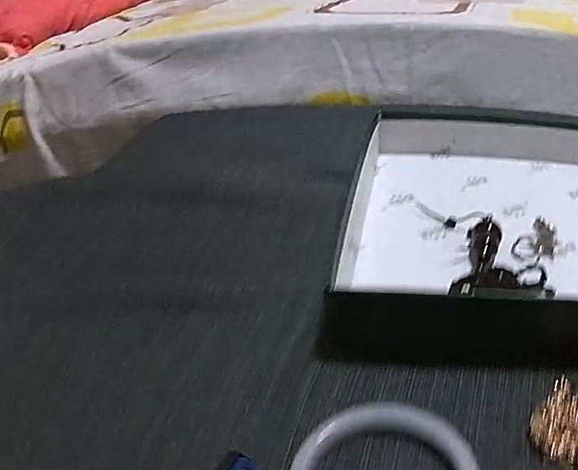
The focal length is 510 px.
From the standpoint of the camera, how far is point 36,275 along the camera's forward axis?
31.9 centimetres

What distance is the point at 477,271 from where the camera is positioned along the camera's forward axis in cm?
25.0

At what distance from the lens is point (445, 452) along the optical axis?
0.17 metres

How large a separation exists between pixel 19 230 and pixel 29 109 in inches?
17.64

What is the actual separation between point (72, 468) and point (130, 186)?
0.25 metres

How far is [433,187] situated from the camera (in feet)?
1.09

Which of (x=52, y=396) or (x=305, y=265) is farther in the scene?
(x=305, y=265)

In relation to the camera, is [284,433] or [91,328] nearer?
[284,433]

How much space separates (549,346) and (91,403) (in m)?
0.21

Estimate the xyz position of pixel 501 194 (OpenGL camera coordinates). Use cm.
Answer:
(13.8, 3.0, -31.8)

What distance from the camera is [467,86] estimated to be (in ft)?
1.71

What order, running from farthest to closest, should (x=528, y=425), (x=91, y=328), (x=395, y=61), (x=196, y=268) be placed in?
(x=395, y=61), (x=196, y=268), (x=91, y=328), (x=528, y=425)

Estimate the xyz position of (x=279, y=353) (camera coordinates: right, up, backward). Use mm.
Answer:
(-5, -53, -228)

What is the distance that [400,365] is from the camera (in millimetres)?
211

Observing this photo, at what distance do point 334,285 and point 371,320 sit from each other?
21 millimetres

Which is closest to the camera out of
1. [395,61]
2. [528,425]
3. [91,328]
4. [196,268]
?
[528,425]

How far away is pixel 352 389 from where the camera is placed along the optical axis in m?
0.20

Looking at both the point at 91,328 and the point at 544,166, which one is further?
the point at 544,166

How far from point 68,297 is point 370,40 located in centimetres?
42.3

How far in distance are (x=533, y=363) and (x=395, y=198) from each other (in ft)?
0.51

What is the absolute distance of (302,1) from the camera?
798 millimetres

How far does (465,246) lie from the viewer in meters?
0.28

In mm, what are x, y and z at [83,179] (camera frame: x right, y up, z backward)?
(-183, 54, -425)
